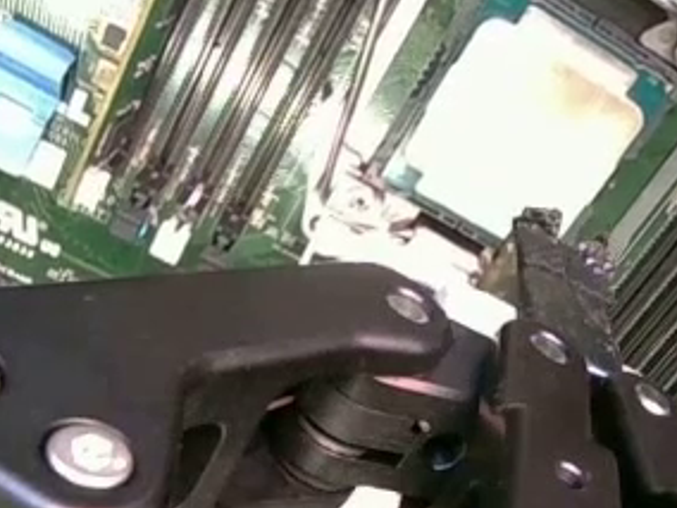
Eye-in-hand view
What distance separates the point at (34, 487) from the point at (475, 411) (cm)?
5.8 cm

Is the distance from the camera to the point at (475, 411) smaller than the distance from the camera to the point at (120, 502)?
No

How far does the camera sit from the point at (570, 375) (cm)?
11.3 cm

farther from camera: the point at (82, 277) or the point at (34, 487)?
The point at (82, 277)

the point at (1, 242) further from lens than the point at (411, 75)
Yes

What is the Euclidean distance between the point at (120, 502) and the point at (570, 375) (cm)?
6.2 cm

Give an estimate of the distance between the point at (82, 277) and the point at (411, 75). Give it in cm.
10.1 cm

